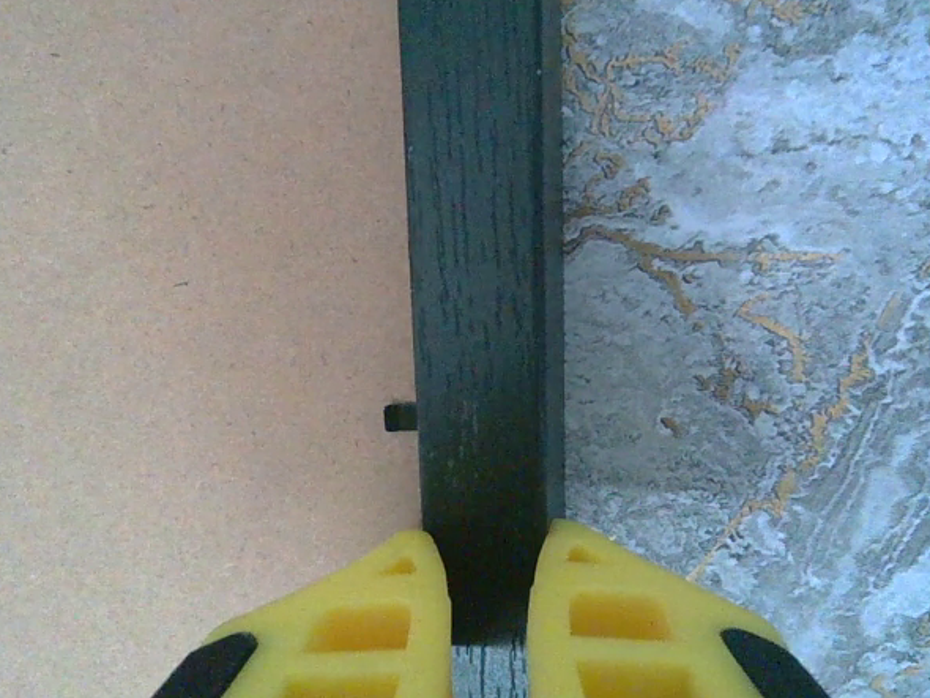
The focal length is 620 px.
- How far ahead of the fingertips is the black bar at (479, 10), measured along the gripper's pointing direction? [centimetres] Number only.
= 2.2
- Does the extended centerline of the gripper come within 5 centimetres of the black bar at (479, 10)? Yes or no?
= no
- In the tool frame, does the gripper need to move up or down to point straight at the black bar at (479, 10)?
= up
